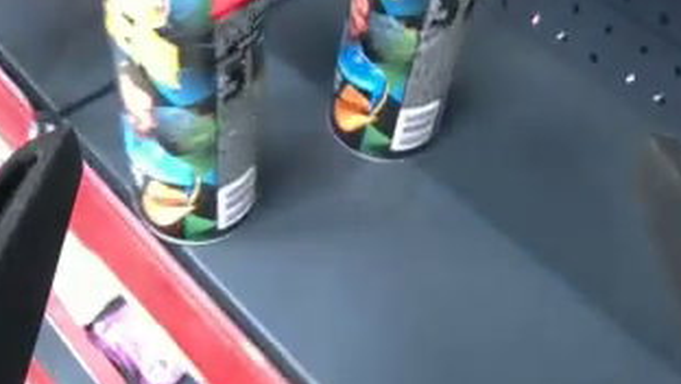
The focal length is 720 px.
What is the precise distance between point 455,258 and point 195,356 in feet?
0.47

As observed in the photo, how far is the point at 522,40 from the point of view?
50.9 centimetres

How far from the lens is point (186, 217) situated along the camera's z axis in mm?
353

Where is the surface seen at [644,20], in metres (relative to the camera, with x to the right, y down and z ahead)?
(0.185, -0.104, 0.449)

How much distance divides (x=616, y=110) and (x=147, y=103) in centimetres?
32.0

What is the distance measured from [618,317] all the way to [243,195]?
201 millimetres

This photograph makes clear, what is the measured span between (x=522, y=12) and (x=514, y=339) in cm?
24.7

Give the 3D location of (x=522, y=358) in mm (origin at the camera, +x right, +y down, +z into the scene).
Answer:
(88, 81, 357)

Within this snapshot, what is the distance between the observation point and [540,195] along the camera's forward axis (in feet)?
1.39

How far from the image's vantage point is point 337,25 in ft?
1.64

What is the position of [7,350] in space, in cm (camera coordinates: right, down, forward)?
(-4.4, 2.1, 9.4)

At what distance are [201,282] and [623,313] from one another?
0.22 metres

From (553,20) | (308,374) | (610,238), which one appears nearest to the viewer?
(308,374)

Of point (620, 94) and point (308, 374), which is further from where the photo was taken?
point (620, 94)

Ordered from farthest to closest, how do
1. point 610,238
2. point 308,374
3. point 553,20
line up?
1. point 553,20
2. point 610,238
3. point 308,374

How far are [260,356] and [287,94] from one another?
17.7 cm

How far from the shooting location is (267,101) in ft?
1.47

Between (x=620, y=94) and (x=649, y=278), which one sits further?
(x=620, y=94)

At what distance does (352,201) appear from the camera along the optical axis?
1.325ft

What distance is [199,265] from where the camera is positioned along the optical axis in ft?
1.20

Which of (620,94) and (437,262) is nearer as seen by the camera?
(437,262)

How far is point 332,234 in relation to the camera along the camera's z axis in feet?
1.27

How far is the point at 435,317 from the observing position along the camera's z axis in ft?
1.20
